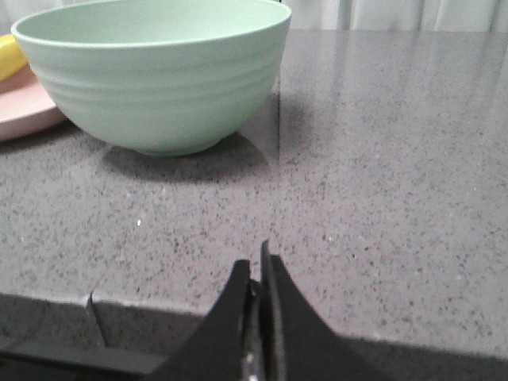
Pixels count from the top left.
If I draw an arrow from the gripper to the banana, does it point left or right? Answer: left
Which side of centre would the bowl at (159, 77) appear on in a copy of this photo wrongly mirrored left-to-right twice, left or right? Answer: left
If the plate at (27, 93) were pushed to the left in the image, would it end up nearer the photo's centre? Answer: no
To get the banana more centred, should the arm rotate the camera a bit right? Answer: no
